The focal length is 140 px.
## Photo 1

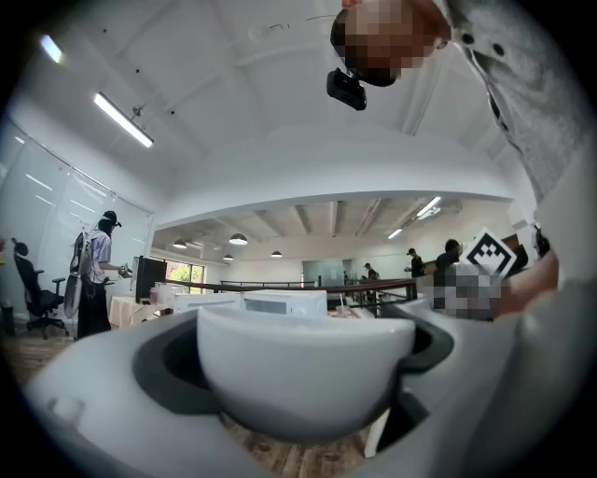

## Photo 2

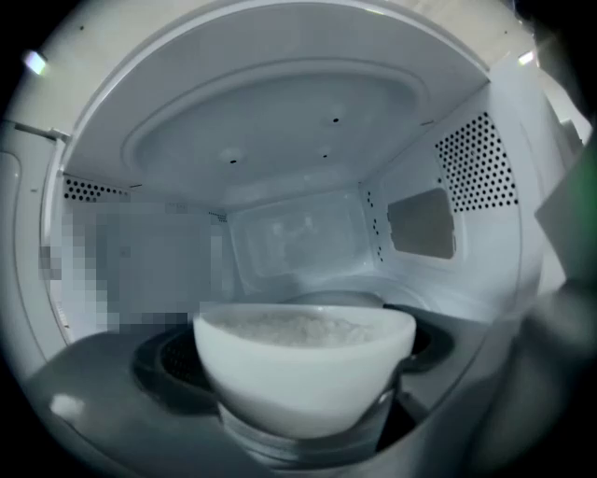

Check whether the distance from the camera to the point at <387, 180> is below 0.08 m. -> No
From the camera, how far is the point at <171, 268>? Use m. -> 0.13 m, roughly.
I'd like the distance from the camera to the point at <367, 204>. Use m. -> About 0.26 m from the camera.
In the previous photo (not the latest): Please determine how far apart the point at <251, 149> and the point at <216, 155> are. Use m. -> They're about 0.89 m apart.
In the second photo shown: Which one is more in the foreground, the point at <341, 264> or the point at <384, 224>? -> The point at <384, 224> is closest.
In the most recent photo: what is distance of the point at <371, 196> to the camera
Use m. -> About 0.24 m.
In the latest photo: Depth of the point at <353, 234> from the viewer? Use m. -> 0.29 m, roughly.
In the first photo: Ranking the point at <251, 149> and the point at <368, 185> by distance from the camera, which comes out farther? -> The point at <251, 149> is more distant.
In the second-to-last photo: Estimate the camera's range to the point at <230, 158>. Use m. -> The point at <230, 158> sits about 2.30 m away.
